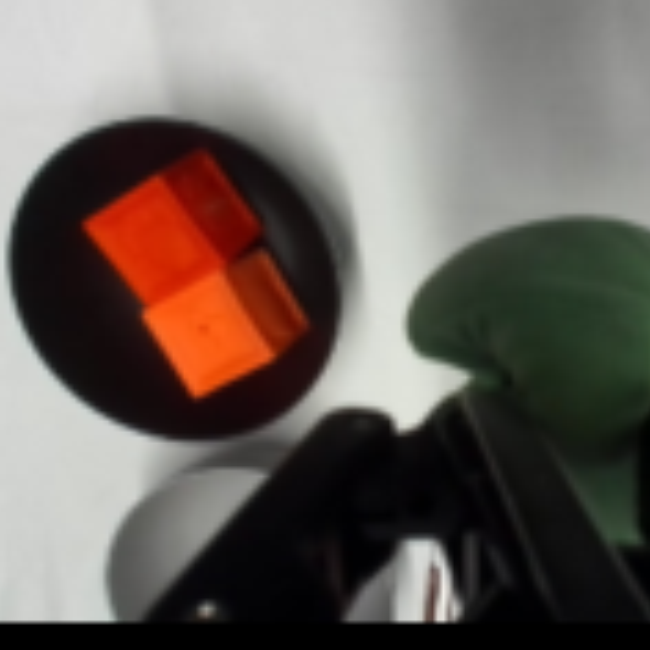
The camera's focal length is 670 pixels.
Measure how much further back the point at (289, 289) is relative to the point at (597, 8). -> 8.2 cm
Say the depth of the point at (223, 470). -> 43.3 cm
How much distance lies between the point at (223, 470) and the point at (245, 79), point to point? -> 23.4 cm
